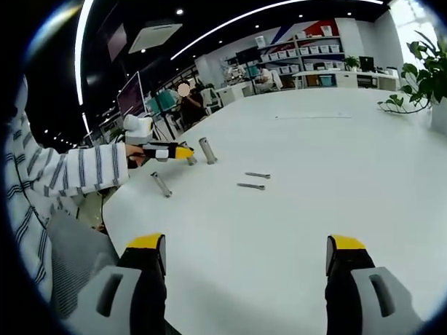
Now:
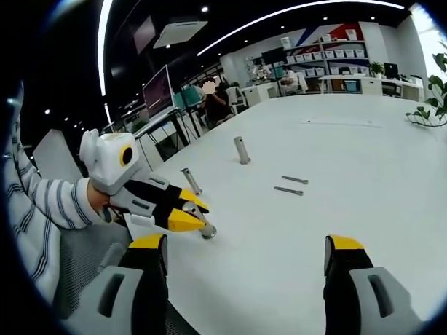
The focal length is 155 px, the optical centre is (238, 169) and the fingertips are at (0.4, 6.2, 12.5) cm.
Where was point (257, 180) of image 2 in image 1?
[222, 179]
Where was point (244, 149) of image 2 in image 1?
[209, 149]
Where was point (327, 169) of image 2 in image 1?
[292, 163]
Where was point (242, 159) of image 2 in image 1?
[208, 160]
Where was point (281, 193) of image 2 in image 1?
[244, 190]
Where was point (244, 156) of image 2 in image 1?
[210, 156]
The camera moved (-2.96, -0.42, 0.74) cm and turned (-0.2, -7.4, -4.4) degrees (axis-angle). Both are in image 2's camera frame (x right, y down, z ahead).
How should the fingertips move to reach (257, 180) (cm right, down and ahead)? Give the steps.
Match in image 1: (222, 179)
Lens distortion: small
Without the rotation = (222, 179) rotated by (0.2, 7.4, 4.4) degrees = (241, 178)
Disparity in x = 241 − 257 = -16 px
Pixels from centre = 241 − 238 = 3 px
Depth = (focal length × move right − pixels from centre × move ahead) ÷ disparity = (155 × (-2.96) − 3 × 0.74) ÷ (-16) = (-458.8 − 2.22) ÷ (-16) = -461.02 ÷ (-16) = 28.8 cm
Right of the camera ≈ 3.5 cm
Down from the camera ≈ 2.2 cm
From the fingertips = (right, down, depth) − fingertips = (3.5, 2.2, 28.8) − (0.4, 6.2, 12.5) = (3.1, -4.0, 16.3) cm
Between the fingers? no
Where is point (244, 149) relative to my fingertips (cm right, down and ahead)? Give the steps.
Match in image 1: (209, 149)
Lens distortion: small
Without the rotation = (209, 149) rotated by (0.2, 7.4, 4.4) degrees = (231, 147)
Disparity in x = 231 − 244 = -13 px
Pixels from centre = 231 − 238 = -7 px
Depth = (focal length × move right − pixels from centre × move ahead) ÷ disparity = (155 × (-2.96) − (-7) × 0.74) ÷ (-13) = (-458.8 − (-5.18)) ÷ (-13) = -453.62 ÷ (-13) = 34.9 cm
Right of the camera = (x − centre x) × depth ÷ focal length = (244 − 238) × 34.9 ÷ 155 = 1.4 cm
Down from the camera = (y − centre y) × depth ÷ focal length = (149 − 169) × 34.9 ÷ 155 = -4.5 cm
From the fingertips = (right, down, depth) − fingertips = (1.4, -4.5, 34.9) − (0.4, 6.2, 12.5) = (1.0, -10.7, 22.4) cm
Between the fingers? no
